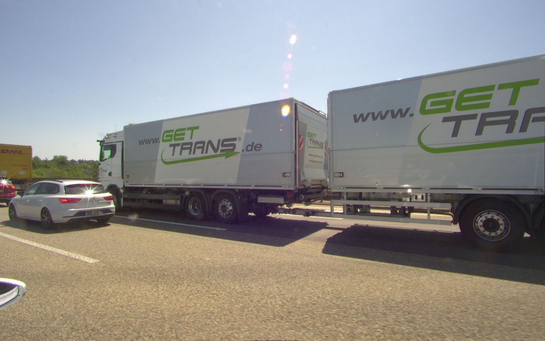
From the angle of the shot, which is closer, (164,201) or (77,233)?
(77,233)

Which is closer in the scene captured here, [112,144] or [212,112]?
[212,112]

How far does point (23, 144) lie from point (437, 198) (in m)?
29.5

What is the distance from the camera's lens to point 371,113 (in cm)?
671

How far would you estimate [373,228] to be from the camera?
8.26 meters

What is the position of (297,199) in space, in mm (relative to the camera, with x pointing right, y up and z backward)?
(677, -638, -7792)

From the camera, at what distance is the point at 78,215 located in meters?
8.10

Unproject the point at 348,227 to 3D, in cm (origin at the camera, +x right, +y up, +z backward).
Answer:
(231, -151, -849)

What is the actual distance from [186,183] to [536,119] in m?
9.38

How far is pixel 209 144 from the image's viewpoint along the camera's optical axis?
9.48 meters

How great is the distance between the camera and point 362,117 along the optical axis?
22.3 ft

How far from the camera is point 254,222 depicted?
9351 millimetres

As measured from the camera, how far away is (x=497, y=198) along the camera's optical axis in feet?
19.3

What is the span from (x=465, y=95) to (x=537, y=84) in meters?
1.10

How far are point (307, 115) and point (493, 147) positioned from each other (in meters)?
4.32

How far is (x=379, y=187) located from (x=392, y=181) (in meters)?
0.40

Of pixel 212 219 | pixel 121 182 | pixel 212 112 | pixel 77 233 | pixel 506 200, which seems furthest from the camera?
pixel 121 182

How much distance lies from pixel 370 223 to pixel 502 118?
184 inches

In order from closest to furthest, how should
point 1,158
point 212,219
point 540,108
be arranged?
1. point 540,108
2. point 212,219
3. point 1,158

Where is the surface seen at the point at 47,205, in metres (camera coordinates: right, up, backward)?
(-6.65, -0.86, -8.23)

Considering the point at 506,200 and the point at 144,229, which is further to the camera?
the point at 144,229

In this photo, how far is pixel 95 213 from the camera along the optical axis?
27.7ft

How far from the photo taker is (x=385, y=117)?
6528 mm
